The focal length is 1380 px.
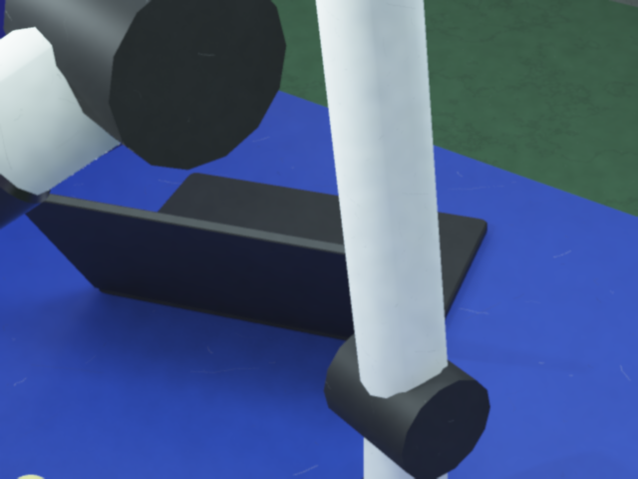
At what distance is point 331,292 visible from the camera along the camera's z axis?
1115 millimetres

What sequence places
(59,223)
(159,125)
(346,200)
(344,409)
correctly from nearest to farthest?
(159,125) < (346,200) < (344,409) < (59,223)

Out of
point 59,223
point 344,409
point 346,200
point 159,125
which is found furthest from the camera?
point 59,223

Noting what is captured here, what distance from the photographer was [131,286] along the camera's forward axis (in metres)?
1.254

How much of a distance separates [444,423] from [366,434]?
55 mm

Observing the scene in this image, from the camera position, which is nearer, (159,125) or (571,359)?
(159,125)

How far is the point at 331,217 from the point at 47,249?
28.2 centimetres

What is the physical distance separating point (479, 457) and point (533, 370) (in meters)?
0.122

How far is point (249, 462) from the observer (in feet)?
3.574

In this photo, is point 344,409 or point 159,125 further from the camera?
point 344,409

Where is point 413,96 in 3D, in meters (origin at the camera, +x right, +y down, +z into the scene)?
(0.053, -0.080, 0.769)

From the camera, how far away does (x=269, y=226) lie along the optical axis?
1362mm

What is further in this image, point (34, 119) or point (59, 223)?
point (59, 223)

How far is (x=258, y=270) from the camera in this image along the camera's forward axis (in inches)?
43.88

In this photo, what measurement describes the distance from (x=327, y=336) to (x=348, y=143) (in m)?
0.458

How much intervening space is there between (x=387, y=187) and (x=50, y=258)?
628 mm

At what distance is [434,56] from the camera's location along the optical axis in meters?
3.589

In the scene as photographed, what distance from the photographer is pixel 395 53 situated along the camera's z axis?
747mm

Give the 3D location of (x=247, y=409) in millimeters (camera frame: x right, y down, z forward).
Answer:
(-59, 141, 1144)

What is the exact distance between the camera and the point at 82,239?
3.818ft

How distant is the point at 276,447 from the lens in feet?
3.620

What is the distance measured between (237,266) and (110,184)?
0.386 metres

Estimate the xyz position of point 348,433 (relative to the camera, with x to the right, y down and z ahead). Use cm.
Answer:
(2.4, 15.7, 111.6)
